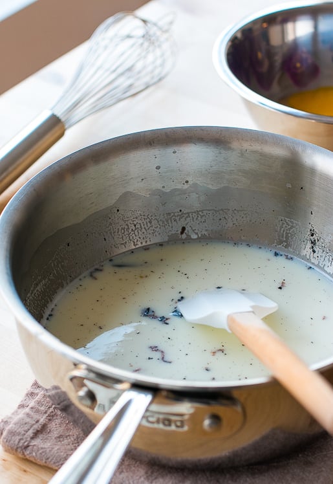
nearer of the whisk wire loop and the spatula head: the spatula head
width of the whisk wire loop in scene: 2.5in
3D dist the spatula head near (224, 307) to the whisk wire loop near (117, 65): 13.5in
